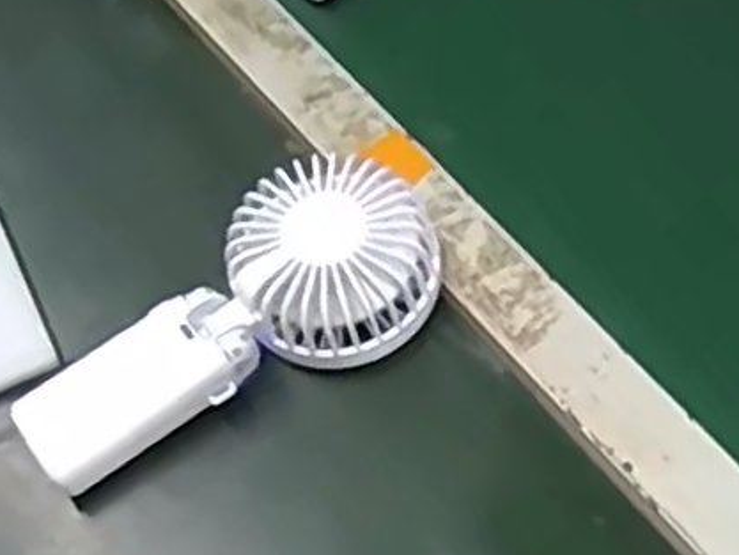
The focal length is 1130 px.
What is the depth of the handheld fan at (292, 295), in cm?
46.5
